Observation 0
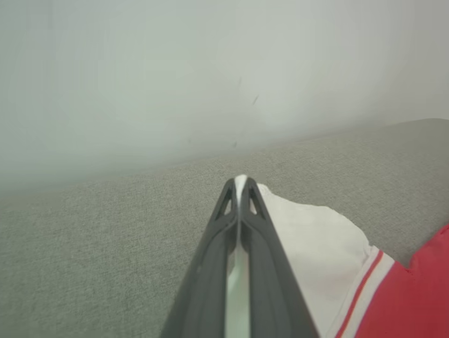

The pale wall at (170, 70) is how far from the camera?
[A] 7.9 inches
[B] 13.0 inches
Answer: B
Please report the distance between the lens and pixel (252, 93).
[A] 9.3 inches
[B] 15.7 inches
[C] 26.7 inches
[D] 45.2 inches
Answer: B
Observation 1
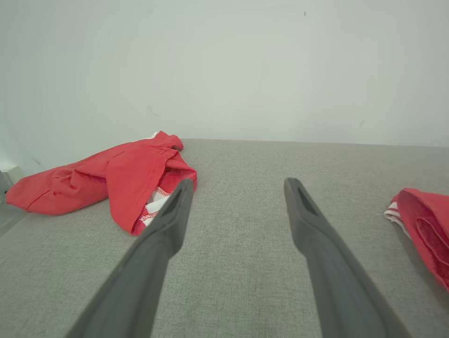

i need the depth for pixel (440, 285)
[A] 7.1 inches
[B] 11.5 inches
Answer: A
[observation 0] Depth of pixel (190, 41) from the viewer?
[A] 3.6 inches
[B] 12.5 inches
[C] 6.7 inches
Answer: B
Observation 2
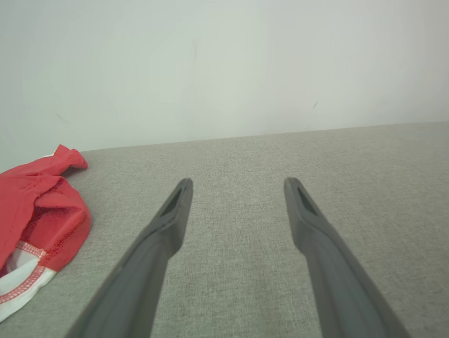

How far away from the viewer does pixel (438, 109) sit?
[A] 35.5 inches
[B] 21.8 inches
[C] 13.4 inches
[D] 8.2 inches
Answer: B
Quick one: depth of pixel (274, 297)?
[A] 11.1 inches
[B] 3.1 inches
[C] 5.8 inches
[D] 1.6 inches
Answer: C
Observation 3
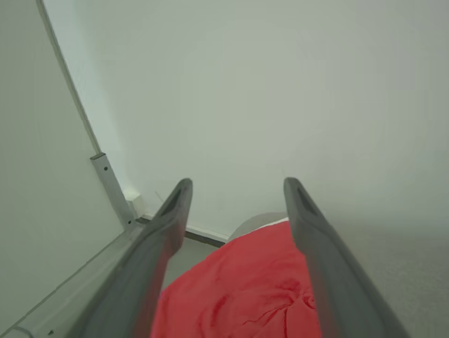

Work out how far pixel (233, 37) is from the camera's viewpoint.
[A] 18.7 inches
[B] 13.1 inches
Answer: A
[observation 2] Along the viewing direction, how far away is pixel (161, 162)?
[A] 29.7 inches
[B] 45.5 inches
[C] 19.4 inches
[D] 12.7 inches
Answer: D
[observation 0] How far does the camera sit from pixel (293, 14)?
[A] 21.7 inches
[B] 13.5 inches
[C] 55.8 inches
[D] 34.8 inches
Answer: B
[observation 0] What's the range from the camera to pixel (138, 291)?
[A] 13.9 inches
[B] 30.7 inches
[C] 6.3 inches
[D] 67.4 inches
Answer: C
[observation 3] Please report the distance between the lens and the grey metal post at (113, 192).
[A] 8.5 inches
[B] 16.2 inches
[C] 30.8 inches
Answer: C
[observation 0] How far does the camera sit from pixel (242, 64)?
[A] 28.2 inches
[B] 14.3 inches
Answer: B
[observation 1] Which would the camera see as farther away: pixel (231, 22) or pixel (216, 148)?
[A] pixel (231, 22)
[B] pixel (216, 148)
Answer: A
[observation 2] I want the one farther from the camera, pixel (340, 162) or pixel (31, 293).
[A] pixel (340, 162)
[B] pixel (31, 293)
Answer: A
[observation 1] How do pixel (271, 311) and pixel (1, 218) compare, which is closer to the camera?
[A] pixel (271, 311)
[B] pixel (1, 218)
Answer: A
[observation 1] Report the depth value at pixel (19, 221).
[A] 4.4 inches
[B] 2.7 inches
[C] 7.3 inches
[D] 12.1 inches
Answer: D
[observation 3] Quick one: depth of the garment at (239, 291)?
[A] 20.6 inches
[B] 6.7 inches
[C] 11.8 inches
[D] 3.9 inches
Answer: C
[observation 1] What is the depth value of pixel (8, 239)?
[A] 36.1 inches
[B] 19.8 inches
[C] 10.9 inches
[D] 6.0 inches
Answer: C
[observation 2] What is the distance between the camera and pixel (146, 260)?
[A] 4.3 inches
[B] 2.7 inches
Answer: B
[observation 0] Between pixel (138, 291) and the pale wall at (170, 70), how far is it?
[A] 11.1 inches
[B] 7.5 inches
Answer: A
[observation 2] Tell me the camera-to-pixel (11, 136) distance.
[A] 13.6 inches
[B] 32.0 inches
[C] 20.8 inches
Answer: C
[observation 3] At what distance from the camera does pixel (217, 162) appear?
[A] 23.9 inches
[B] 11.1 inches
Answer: A
